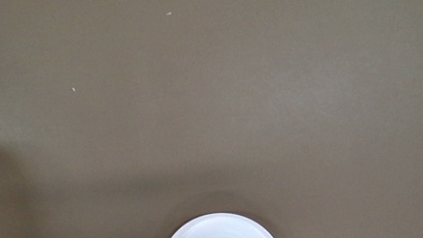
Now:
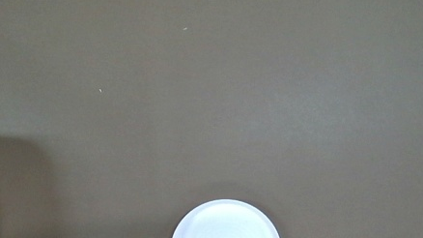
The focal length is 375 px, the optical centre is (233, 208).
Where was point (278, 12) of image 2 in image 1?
out of view
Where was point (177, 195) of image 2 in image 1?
[166, 208]
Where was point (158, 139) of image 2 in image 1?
[143, 145]
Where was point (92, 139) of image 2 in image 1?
[67, 146]
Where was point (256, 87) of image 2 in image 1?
[254, 82]
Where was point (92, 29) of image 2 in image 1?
[59, 16]
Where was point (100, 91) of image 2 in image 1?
[74, 90]
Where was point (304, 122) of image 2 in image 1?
[310, 122]
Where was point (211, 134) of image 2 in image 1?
[203, 138]
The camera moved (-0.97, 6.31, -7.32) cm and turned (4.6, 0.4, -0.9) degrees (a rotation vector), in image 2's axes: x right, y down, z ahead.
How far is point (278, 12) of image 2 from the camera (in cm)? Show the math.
Match in image 1: out of view, so can't triangulate
Depth by eye: about 58.3 cm
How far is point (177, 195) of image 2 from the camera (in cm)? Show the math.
Match in image 1: (166, 208)
Lens distortion: small
Without the rotation = (166, 208) rotated by (-4.6, -0.4, 0.9) degrees = (163, 237)
Disparity in y = 237 - 195 = 42 px
Pixels from centre = 237 - 208 = 29 px
Depth = (focal length * move down - pixels from centre * move ahead) / disparity = (375 * 6.31 - 29 * (-7.32)) / 42 = (2366.25 - (-212.28)) / 42 = 2578.53 / 42 = 61.4 cm
